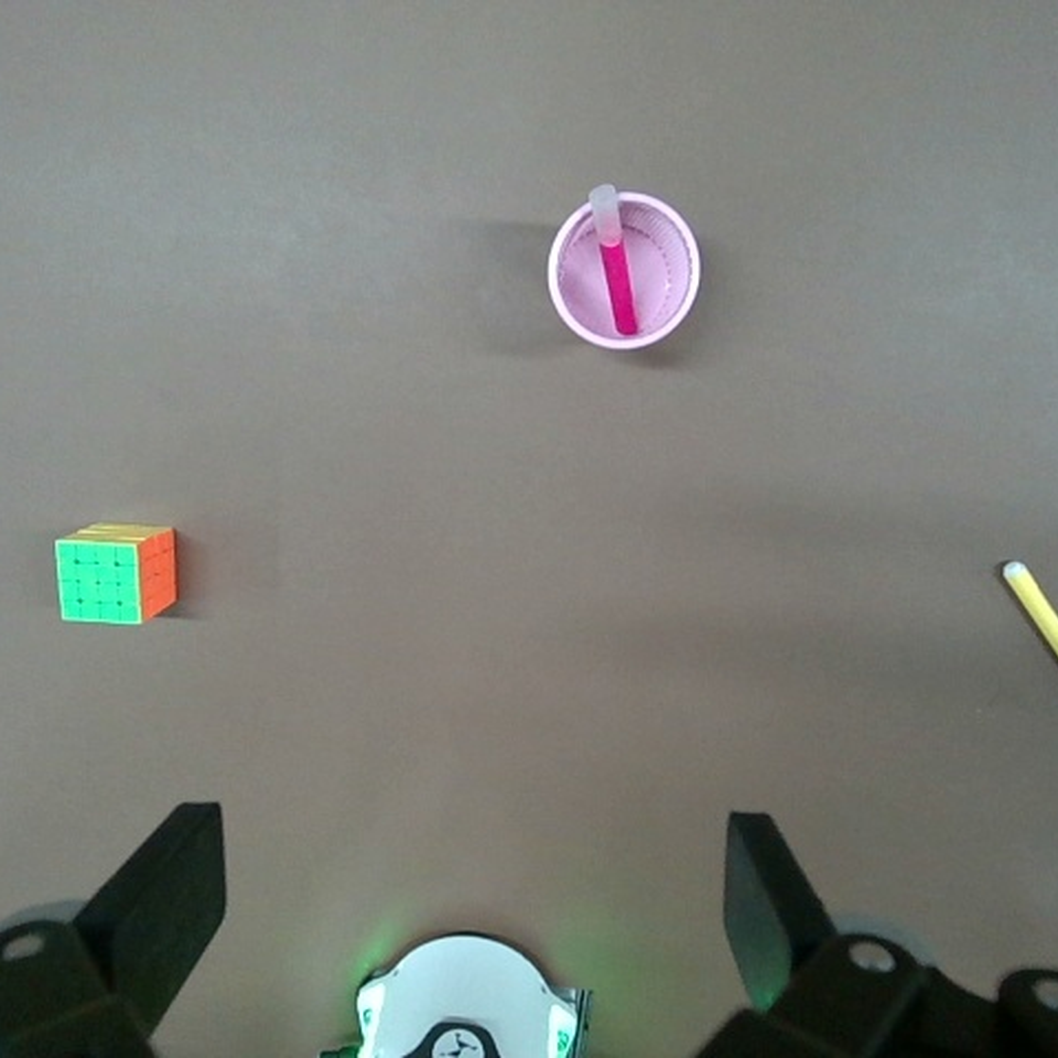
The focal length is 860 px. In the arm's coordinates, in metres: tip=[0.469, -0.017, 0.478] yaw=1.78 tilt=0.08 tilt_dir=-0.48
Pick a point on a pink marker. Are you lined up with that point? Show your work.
Pink marker: at (602, 199)
Going straight down, the gripper lands at: (549, 523)
Error right in the image ≈ 0.038 m
Error up in the image ≈ 0.203 m
Image right, in the arm's axes = (cos(yaw), sin(yaw)) = (cos(1.78), sin(1.78)) = (-0.208, 0.978)
Image up, in the arm's axes = (-sin(yaw), cos(yaw)) = (-0.978, -0.208)
Move = error right × image right + error up × image up = 0.038 × (-0.208, 0.978) + 0.203 × (-0.978, -0.208) = (-0.206, -0.005) m
Goal = tip + move = (0.469, -0.017) + (-0.206, -0.005) = (0.263, -0.022) m
Distance to move = √((-0.206)² + (-0.005)²) = 0.206 m
Lined up (within 0.02 m)? 0.206 ≥ 0.02, so no
